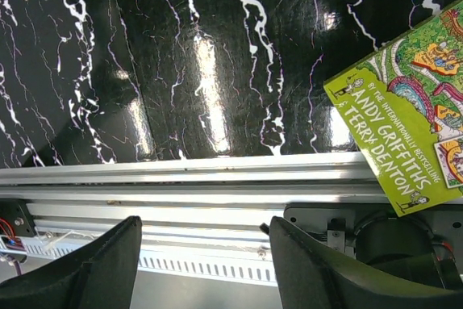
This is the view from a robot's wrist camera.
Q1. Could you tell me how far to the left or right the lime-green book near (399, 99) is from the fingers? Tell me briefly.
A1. Something like 14.6 centimeters right.

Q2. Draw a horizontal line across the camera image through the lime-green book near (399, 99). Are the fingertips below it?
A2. Yes.

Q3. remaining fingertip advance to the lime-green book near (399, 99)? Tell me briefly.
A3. Around 11.7 centimeters to go.

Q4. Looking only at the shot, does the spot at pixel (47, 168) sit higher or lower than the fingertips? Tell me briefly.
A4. The spot at pixel (47, 168) is higher in the shot.

